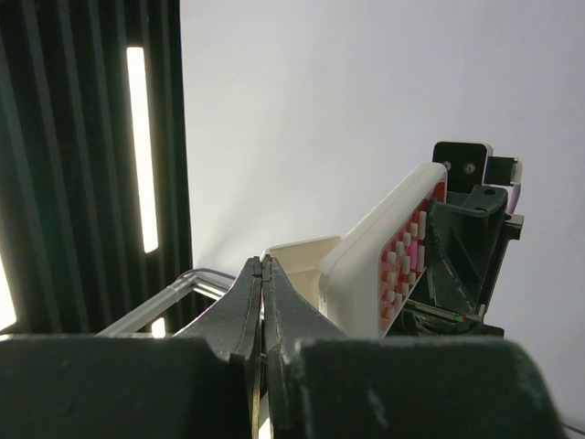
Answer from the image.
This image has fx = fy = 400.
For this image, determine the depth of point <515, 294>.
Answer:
657 millimetres
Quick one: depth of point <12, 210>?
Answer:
1675 millimetres
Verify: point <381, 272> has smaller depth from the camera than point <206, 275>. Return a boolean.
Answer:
true
